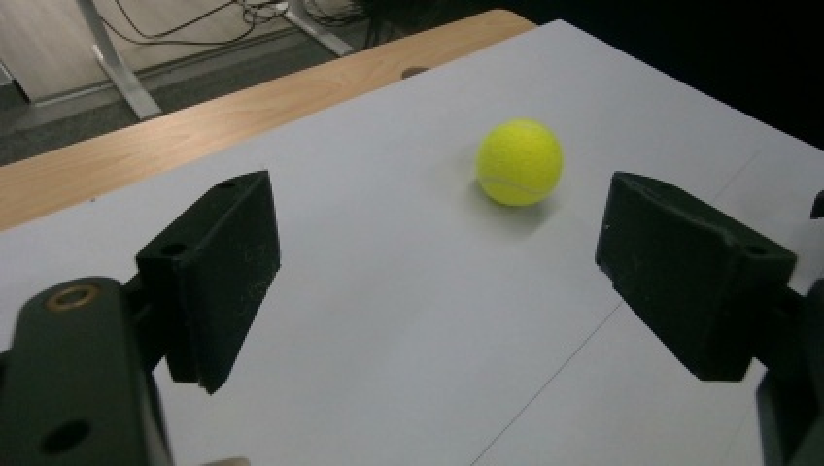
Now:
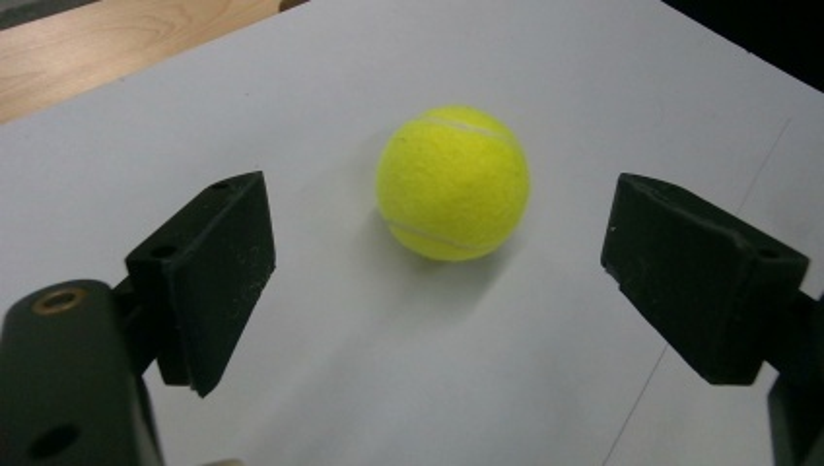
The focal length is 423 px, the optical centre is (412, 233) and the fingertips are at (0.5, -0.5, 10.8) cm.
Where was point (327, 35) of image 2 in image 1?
[435, 92]
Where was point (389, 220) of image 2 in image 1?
[483, 178]
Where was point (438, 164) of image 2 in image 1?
[513, 143]
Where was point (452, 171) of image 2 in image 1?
[520, 147]
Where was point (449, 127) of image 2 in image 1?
[518, 126]
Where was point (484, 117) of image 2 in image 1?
[537, 123]
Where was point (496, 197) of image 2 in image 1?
[544, 161]
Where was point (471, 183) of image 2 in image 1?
[530, 152]
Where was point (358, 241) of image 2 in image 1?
[460, 199]
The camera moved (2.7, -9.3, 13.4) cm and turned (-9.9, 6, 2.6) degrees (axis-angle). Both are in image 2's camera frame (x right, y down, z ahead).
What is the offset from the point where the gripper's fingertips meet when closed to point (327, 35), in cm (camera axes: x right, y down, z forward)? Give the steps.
Same point in image 1: (435, 92)
Lens distortion: small
With the camera's turn undone = (435, 92) rotated by (9.9, -6, -2.6) degrees = (382, 5)
Parallax in x = 382 - 327 = 55 px
Pixels from centre = 382 - 412 = -30 px
Depth = (focal length * move right - pixels from centre * move ahead) / parallax = (423 * 2.7 - (-30) * 13.4) / 55 = (1142.1 - (-402)) / 55 = 1544.1 / 55 = 28.1 cm
Right of the camera = (x - centre x) * depth / focal length = (327 - 412) * 28.1 / 423 = -5.6 cm
Down from the camera = (y - centre y) * depth / focal length = (35 - 233) * 28.1 / 423 = -13.2 cm
From the fingertips = (right, down, depth) - fingertips = (-5.6, -13.2, 28.1) - (0.5, -0.5, 10.8) = (-6.1, -12.7, 17.3) cm
If I closed now, would that point be between the fingertips? no
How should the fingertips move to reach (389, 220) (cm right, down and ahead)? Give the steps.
Same point in image 1: (483, 178)
Lens distortion: small
With the camera's turn undone = (483, 178) rotated by (9.9, -6, -2.6) degrees = (436, 100)
Parallax in y = 100 - 220 = -120 px
Pixels from centre = 100 - 233 = -133 px
Depth = (focal length * move down - pixels from centre * move ahead) / parallax = (423 * (-9.3) - (-133) * 13.4) / (-120) = (-3933.9 - (-1782.2)) / (-120) = -2151.7 / (-120) = 17.9 cm
Right of the camera = (x - centre x) * depth / focal length = (389 - 412) * 17.9 / 423 = -1.0 cm
Down from the camera = (y - centre y) * depth / focal length = (220 - 233) * 17.9 / 423 = -0.6 cm
From the fingertips = (right, down, depth) - fingertips = (-1.0, -0.6, 17.9) - (0.5, -0.5, 10.8) = (-1.5, -0.1, 7.1) cm
If I closed now, would that point be between the fingertips? no
